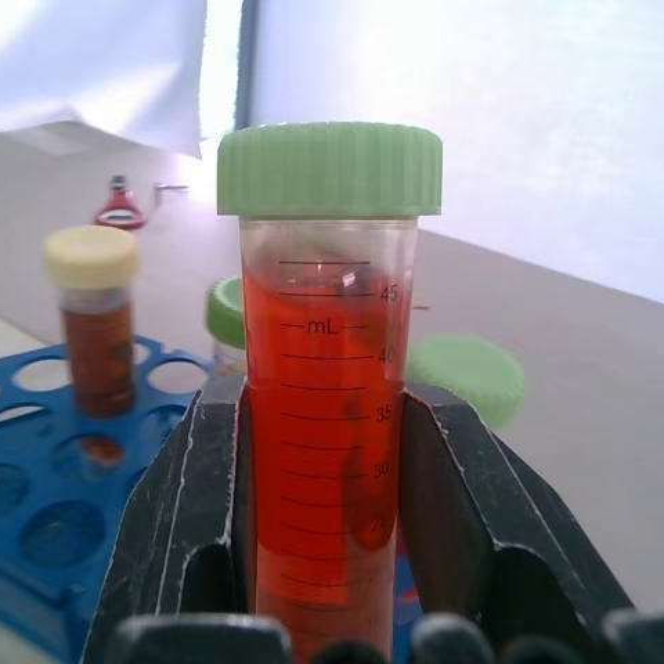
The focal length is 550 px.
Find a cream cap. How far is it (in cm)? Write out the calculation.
Pixel: (89, 256)
Edge pixels: (47, 261), (138, 252)
Span in pixels = √((138 - 47)² + (261 - 252)²) = 91 px
Actual span ≈ 3.2 cm
Distance = focal length · actual span / span in pixels = 550 · 3.2 / 91 = 19.3 cm
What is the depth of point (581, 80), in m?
0.67
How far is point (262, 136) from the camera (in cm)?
7.5
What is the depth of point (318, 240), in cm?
7.7
